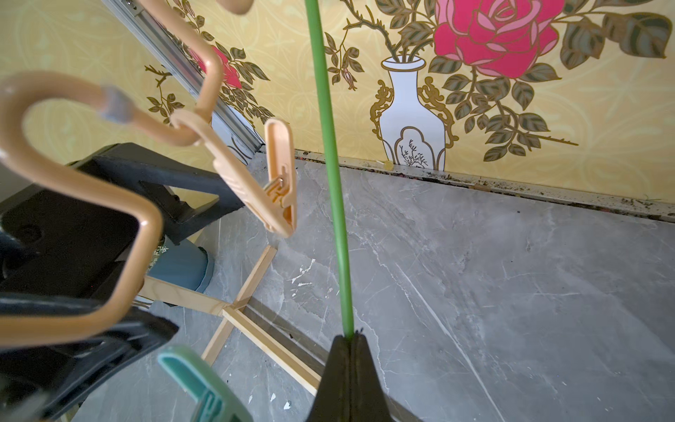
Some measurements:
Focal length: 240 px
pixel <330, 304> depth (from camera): 42 cm
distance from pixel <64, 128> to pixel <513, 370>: 83 cm
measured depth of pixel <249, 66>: 50 cm
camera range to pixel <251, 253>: 54 cm
